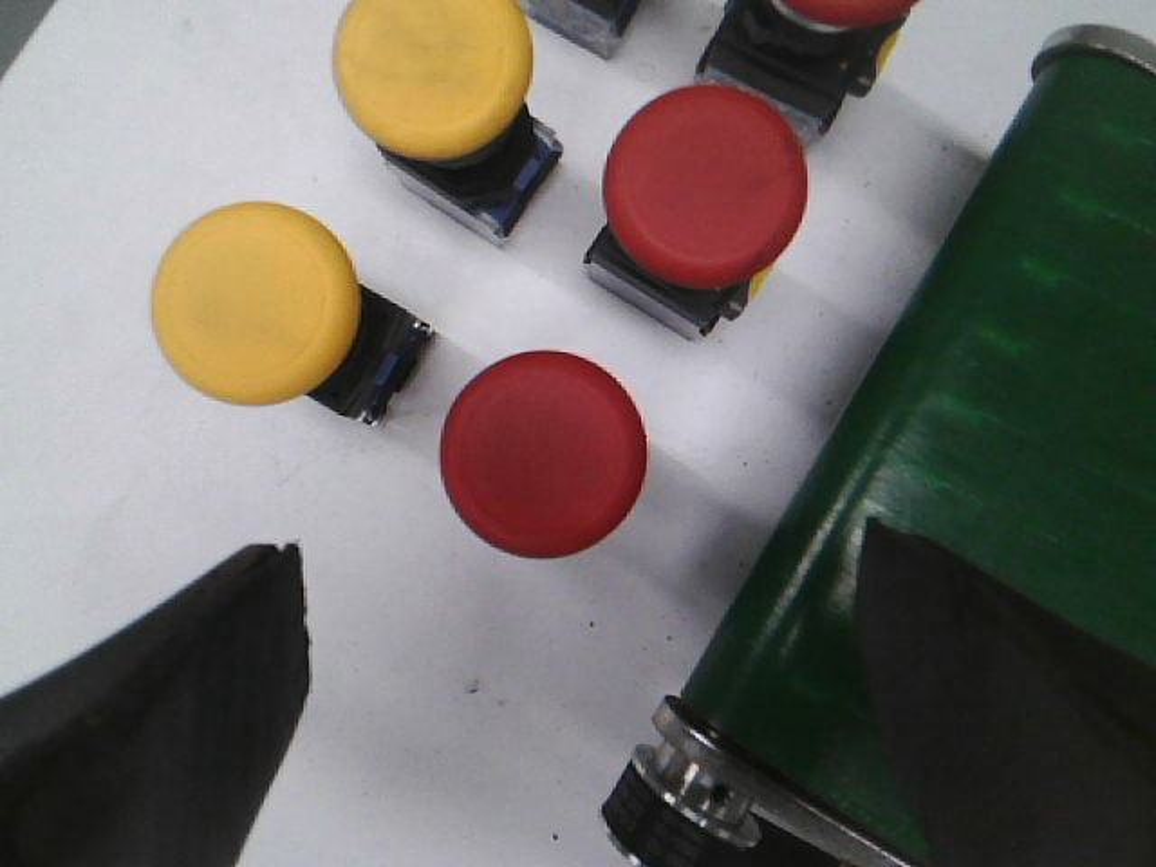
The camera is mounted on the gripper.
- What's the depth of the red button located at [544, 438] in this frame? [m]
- 0.16 meters
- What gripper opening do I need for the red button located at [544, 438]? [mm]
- 37 millimeters
